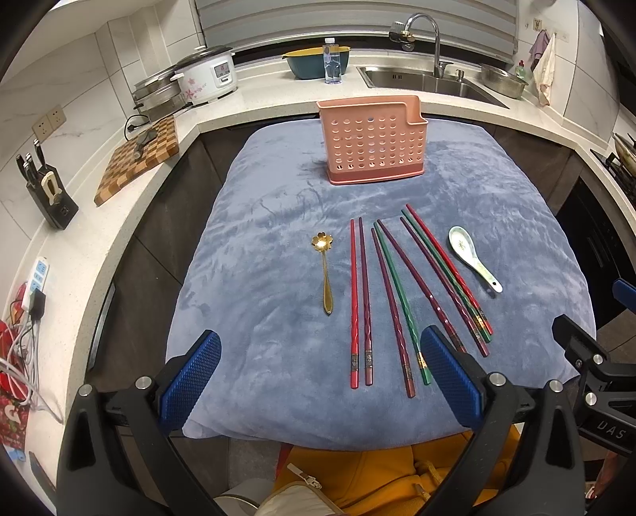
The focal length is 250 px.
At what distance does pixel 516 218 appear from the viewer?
1.095 feet

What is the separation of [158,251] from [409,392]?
0.61m

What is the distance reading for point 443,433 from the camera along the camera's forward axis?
7.56 inches

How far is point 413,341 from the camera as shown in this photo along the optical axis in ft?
0.85

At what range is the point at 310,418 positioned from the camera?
0.723 feet

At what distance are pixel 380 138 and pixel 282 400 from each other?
40.3cm

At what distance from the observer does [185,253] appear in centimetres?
64.6

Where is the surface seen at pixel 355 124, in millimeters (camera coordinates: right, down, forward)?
(59, -211, 344)

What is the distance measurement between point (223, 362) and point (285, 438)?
12.0cm

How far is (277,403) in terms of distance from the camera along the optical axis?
9.15 inches

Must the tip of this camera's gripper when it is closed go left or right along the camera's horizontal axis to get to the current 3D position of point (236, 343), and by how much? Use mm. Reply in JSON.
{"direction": "left", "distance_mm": 103}

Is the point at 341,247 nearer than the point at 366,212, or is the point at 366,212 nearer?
the point at 341,247

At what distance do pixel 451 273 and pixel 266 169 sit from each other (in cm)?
41.0

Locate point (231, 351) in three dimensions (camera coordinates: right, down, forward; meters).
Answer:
(-0.108, 0.116, 0.276)

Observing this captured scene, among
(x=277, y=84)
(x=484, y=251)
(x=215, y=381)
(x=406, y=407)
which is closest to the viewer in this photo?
(x=406, y=407)

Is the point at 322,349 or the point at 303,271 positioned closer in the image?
the point at 322,349

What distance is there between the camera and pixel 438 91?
87.9 cm

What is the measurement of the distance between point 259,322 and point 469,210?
0.38 metres

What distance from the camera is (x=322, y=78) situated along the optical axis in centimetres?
76.5

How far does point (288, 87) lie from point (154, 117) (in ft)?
2.16

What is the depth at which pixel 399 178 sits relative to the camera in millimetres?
420

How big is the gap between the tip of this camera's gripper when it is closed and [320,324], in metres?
0.16

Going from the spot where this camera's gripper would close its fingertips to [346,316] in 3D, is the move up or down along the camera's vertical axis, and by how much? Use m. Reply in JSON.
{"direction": "down", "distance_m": 0.036}

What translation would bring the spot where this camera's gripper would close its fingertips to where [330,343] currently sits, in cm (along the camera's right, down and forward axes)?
(1.5, 6.5, 14.0)

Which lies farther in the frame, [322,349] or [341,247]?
[341,247]

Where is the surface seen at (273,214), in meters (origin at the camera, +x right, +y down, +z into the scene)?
(-0.075, -0.073, 0.402)

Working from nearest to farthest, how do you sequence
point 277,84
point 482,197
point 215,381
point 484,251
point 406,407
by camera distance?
point 406,407, point 215,381, point 484,251, point 482,197, point 277,84
